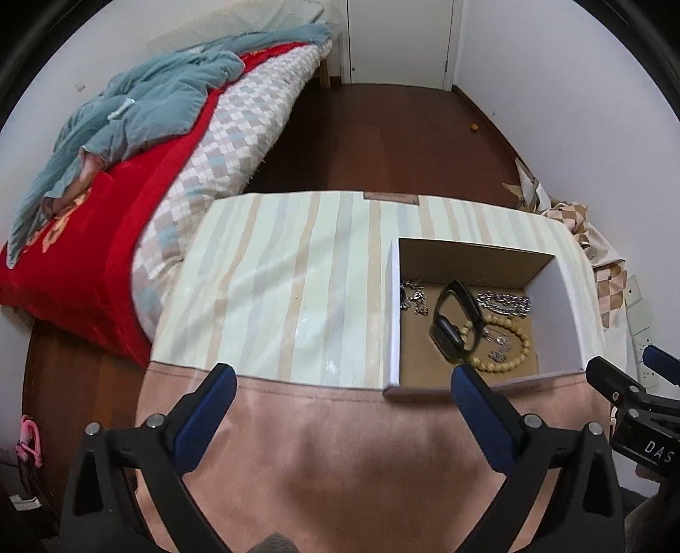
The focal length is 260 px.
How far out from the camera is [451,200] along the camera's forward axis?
324mm

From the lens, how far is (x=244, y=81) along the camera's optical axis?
0.555m

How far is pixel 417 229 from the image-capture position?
299 millimetres

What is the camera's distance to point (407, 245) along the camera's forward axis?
214mm

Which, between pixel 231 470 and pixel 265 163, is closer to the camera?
pixel 231 470

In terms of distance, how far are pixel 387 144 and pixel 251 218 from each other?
42.87 inches

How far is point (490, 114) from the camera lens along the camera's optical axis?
118.4 cm

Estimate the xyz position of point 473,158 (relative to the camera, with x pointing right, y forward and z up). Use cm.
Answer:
(67.8, 109.8, 67.2)

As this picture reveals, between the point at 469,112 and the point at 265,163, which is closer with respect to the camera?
the point at 265,163

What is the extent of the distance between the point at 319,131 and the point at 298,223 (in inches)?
47.28

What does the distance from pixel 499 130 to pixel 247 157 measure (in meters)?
1.493

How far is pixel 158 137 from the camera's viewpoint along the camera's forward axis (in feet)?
1.228

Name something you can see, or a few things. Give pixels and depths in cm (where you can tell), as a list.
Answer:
- thick silver chain (506,303)
- shallow cardboard box (553,298): 19.9 cm
- wooden bead bracelet (517,345)
- pink cloth (340,447): 19.4 cm
- black watch band (455,317)

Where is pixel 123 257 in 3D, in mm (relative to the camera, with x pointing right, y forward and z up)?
(-281, 244, 41)

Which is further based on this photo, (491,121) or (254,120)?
(491,121)

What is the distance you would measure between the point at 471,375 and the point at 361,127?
1468 mm

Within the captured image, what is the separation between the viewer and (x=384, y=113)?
1329mm

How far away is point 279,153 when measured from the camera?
1132mm
